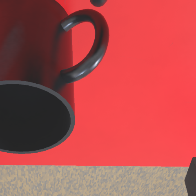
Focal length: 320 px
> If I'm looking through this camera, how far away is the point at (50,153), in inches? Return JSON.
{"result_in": 16.8}
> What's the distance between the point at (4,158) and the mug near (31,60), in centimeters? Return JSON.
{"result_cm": 26.7}
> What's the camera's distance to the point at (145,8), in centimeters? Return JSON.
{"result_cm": 28.0}
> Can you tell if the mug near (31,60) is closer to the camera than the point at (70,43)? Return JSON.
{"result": true}
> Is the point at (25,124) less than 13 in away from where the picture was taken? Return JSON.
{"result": true}
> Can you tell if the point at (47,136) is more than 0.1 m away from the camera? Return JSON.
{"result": true}
